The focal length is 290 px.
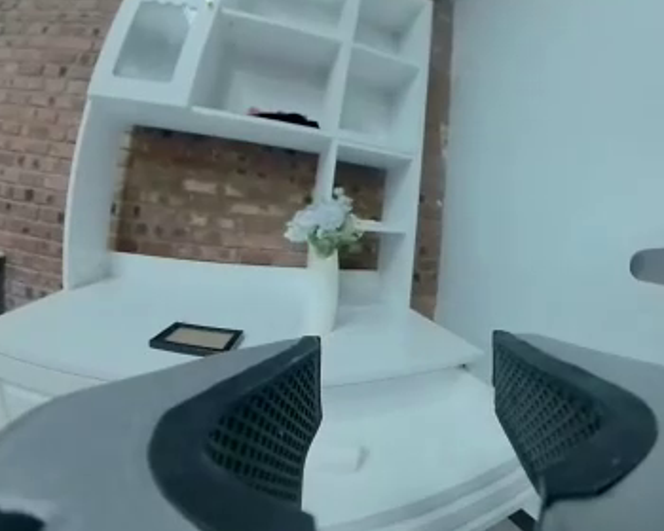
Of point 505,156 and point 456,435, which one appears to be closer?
point 456,435

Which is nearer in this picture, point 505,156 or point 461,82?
point 505,156

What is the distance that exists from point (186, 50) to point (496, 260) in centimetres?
113.8

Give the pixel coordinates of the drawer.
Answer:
[424,518]

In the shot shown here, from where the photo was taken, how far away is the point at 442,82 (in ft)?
3.582

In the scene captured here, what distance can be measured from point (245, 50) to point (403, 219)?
79.4 centimetres

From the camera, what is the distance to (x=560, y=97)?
1.844ft

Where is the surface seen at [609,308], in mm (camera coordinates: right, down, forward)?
(639, 144, 497)

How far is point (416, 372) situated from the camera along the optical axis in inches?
21.04

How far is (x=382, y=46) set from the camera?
3.082 feet

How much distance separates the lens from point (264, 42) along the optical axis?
0.758m

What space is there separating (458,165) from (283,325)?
0.926 metres

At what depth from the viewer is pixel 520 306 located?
78.2 cm

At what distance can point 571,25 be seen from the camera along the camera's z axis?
45.7 centimetres

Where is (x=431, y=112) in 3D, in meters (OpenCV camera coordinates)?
(0.433, -0.683, 1.107)

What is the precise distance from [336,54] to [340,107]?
0.210 meters

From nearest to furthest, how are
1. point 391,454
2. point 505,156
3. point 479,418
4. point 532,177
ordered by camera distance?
point 391,454 → point 479,418 → point 532,177 → point 505,156

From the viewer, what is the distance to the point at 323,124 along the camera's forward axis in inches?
31.74
